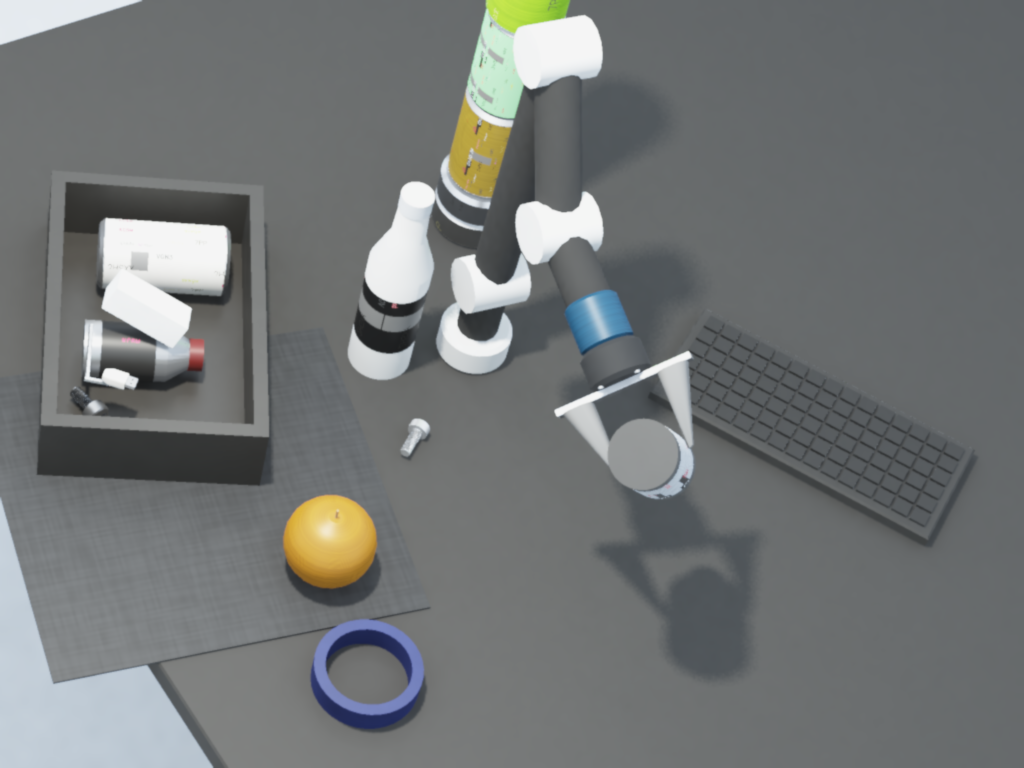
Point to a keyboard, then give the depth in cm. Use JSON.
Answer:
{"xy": [819, 427], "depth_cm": 247.5}

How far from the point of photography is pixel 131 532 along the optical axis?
7.417 ft

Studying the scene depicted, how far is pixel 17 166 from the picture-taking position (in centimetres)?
250.0

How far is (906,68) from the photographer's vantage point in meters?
2.84

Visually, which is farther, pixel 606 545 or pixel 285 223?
pixel 285 223

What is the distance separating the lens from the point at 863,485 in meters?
2.44

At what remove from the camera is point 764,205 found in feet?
8.74

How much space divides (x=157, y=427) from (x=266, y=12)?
63.0 centimetres

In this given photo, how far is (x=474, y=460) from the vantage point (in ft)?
7.83

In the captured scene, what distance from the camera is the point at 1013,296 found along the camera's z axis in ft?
8.71

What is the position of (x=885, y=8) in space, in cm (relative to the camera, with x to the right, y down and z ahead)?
(42.5, -42.7, 289.5)

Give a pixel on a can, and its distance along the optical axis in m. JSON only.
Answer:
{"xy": [165, 255], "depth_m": 2.382}

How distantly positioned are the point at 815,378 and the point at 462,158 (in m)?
0.41

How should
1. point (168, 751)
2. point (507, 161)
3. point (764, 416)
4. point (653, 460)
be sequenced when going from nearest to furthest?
point (653, 460) → point (507, 161) → point (764, 416) → point (168, 751)

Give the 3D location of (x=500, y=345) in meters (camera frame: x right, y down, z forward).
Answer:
(-0.011, -0.037, 2.433)

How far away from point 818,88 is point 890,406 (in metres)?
0.45

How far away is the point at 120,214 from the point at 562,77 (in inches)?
20.55

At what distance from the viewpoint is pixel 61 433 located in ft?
7.33

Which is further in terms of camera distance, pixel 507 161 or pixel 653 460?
pixel 507 161
